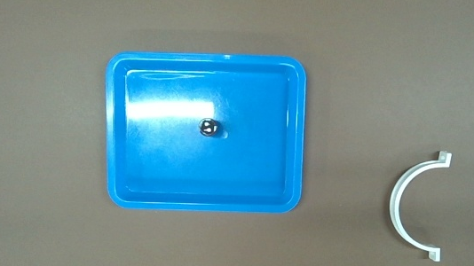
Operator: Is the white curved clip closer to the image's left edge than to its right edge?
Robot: No.
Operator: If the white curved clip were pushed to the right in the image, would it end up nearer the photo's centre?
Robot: No.
